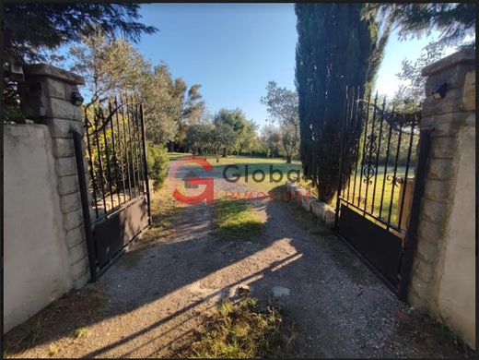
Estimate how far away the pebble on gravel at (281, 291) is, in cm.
268.0
